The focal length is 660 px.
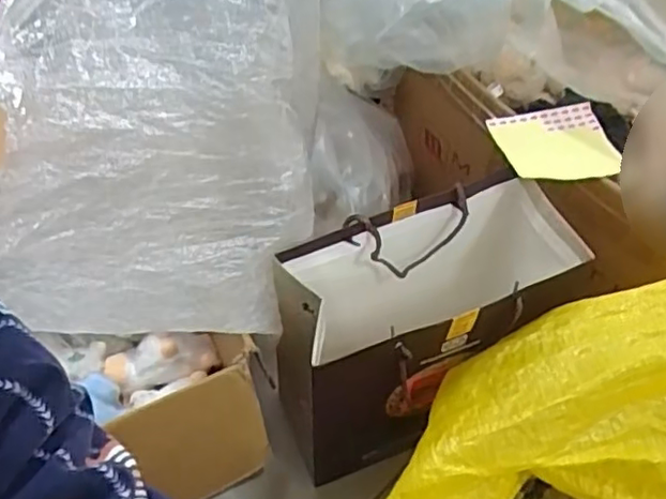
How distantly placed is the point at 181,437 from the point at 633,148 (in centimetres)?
58.3

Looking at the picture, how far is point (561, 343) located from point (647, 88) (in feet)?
1.36

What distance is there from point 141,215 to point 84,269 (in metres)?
0.05

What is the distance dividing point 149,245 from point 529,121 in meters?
0.45

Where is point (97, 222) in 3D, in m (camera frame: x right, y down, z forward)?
(-0.138, -0.016, 0.386)

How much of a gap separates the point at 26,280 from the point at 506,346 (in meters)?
0.39

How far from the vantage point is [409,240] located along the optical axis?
2.174ft

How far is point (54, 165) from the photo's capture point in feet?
1.16

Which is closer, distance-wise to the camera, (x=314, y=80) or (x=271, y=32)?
(x=271, y=32)

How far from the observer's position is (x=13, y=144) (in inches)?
13.22

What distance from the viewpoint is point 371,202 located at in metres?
0.77

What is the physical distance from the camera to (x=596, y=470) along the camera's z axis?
549 mm

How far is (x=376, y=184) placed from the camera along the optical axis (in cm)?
76.0

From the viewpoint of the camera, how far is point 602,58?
0.81 m

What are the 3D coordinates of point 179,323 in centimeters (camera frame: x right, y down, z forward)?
(-11.3, 5.5, 48.3)

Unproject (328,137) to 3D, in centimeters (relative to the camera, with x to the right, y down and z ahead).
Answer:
(-0.6, -13.4, 79.1)

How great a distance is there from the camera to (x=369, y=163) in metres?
0.77

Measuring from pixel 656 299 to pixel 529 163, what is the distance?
20.5cm

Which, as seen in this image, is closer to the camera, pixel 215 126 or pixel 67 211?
pixel 67 211

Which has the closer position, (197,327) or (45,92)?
(45,92)

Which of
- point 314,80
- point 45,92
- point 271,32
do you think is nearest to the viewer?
point 45,92

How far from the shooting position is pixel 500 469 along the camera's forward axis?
0.52 metres

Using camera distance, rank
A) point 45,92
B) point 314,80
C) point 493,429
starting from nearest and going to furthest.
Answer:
1. point 45,92
2. point 493,429
3. point 314,80
